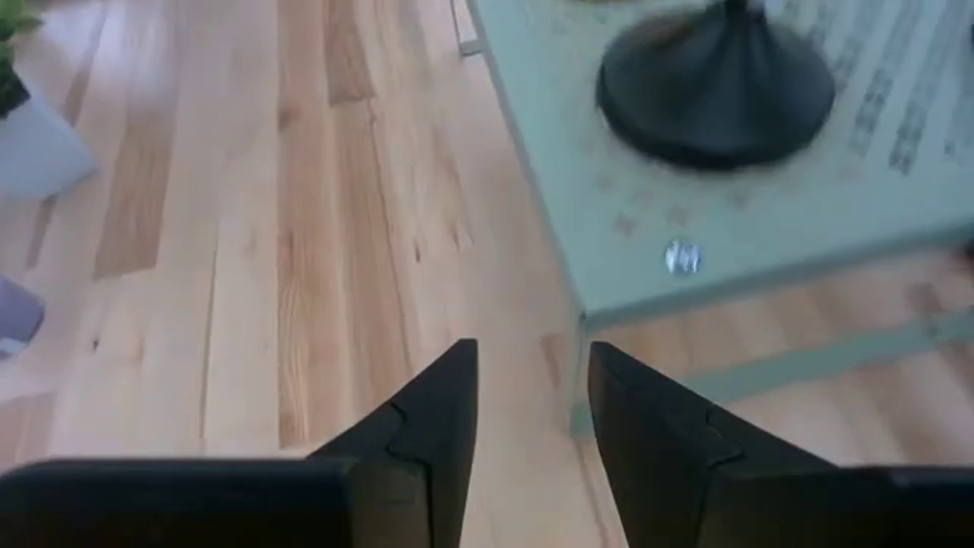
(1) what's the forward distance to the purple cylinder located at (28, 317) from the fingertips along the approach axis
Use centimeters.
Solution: approximately 19.4 centimeters
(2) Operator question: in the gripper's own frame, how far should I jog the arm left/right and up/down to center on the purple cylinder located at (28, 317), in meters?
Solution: 0.310 meters left, 0.081 meters down
